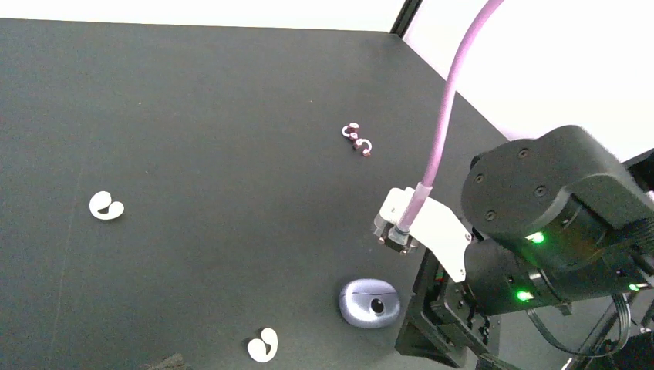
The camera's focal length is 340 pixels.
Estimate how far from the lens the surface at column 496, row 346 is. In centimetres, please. around 25.2 centimetres
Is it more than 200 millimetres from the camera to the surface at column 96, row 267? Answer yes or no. yes
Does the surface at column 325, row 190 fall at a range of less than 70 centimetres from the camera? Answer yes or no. yes
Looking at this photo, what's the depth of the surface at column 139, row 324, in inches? around 10.8 inches
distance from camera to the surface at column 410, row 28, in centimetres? around 88.0 centimetres
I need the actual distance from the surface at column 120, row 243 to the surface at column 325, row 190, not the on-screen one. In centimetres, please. around 23.2 centimetres
